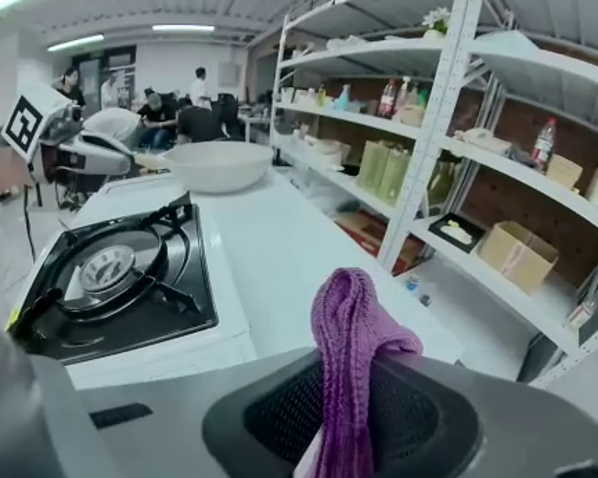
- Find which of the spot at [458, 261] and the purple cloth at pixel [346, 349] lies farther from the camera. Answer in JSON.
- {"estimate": "spot at [458, 261]"}
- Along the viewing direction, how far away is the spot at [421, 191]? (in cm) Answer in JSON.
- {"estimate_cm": 83.9}
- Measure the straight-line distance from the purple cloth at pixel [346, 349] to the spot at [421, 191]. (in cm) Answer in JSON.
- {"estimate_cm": 96.1}
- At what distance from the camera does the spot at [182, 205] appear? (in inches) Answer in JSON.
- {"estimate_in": 11.0}
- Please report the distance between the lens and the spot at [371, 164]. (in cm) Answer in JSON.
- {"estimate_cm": 110.2}
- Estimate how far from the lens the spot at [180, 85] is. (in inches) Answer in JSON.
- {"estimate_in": 173.2}
